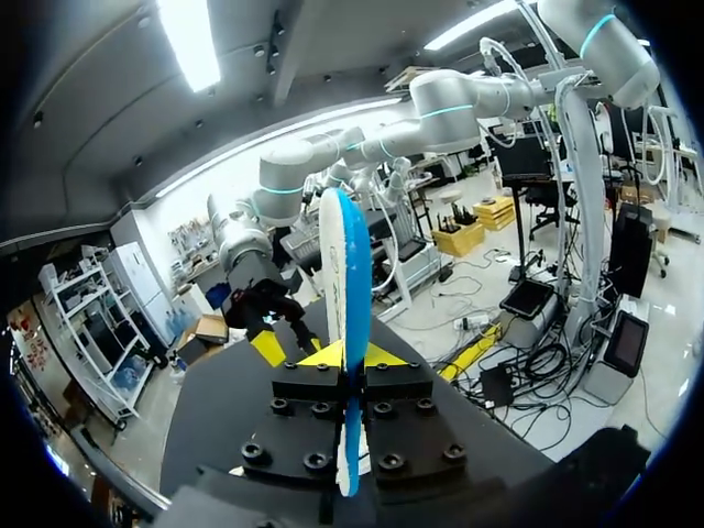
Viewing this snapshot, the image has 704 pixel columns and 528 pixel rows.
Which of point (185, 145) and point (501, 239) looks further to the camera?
point (185, 145)

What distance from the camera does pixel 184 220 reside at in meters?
3.782

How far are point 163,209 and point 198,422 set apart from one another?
4.934 metres

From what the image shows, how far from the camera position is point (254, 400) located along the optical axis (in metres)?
0.418

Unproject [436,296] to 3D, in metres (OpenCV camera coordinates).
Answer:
(0.654, 0.308, 1.760)

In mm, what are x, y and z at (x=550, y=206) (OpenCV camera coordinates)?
(1828, -481, 1551)

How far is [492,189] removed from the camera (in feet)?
12.082

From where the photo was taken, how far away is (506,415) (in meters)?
0.612

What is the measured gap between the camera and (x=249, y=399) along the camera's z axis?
42.5cm

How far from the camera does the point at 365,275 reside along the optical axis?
0.086 m

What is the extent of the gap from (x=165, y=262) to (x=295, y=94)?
13.991 ft

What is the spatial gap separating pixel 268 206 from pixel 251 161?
4611 mm

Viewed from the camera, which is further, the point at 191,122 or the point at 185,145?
the point at 185,145

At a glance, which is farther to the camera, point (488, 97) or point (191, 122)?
point (191, 122)

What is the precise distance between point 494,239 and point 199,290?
4.207 metres

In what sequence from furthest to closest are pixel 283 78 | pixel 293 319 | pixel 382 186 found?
pixel 283 78 → pixel 382 186 → pixel 293 319

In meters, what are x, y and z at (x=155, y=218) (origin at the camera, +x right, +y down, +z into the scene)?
(-4.107, -0.818, 3.458)

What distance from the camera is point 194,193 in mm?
3785

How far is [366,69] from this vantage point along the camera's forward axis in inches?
149.07

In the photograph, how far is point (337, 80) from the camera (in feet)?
12.884

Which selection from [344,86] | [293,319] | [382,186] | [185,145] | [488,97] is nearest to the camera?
[293,319]

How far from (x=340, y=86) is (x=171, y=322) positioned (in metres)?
5.622

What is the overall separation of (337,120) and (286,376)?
5.361 metres
